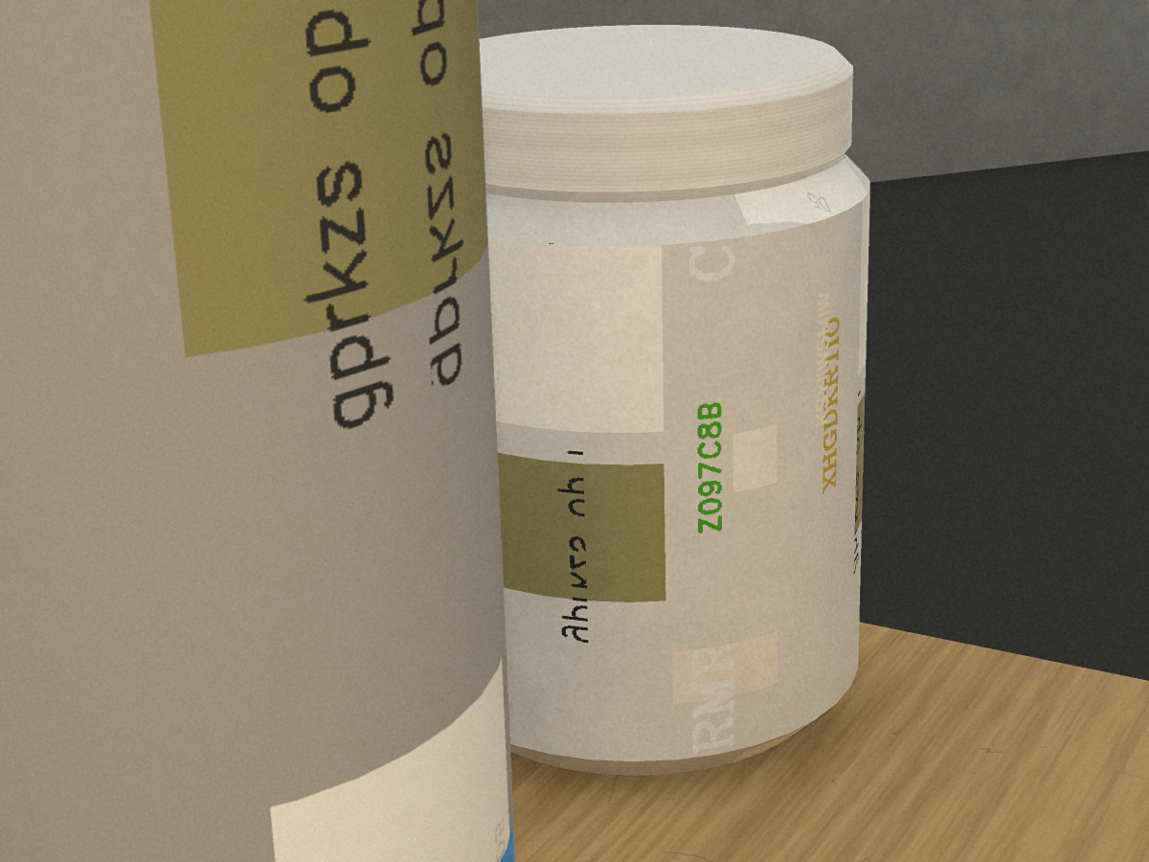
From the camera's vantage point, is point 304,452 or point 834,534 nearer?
point 304,452

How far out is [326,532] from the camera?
0.590 ft

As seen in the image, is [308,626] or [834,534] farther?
[834,534]

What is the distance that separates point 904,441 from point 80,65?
8.238 ft

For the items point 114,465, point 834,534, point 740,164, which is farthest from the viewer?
point 834,534

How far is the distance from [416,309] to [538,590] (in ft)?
0.393

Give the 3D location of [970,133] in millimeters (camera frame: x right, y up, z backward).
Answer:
(825, 619, -4073)

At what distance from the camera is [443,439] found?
190 millimetres

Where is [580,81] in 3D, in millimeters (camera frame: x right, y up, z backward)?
(1, 51, -284)

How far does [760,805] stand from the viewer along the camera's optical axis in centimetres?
30.1

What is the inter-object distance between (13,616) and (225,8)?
0.057m

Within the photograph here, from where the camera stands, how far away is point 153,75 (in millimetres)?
159

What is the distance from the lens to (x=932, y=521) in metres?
2.363

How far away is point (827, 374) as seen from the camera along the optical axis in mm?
295

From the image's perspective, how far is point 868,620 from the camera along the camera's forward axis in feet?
6.937

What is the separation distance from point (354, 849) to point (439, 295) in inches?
2.16

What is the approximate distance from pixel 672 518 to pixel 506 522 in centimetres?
2.6

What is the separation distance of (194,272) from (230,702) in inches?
1.61

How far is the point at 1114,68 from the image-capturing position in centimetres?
414.0

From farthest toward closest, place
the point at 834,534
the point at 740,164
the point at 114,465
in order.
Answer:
the point at 834,534, the point at 740,164, the point at 114,465

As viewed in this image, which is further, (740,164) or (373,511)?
(740,164)

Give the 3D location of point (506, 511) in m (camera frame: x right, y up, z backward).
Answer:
(-0.010, -0.012, -0.294)

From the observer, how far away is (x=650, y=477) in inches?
11.27
